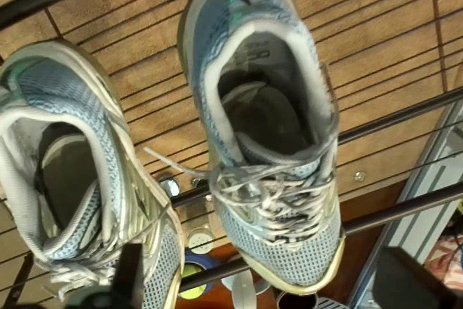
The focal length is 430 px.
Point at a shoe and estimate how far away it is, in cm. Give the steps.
Location: (250, 62)
Edge pixels: (209, 153), (337, 132)
Span in the image = √((337 - 209)² + (153 - 132)²) = 130 px
True span ≈ 8.2 cm
Distance from the camera = focal length · true span / span in the image = 430 · 8.2 / 130 = 27.1 cm
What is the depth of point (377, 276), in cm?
15.8
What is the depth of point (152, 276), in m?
0.357
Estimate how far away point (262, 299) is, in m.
0.857
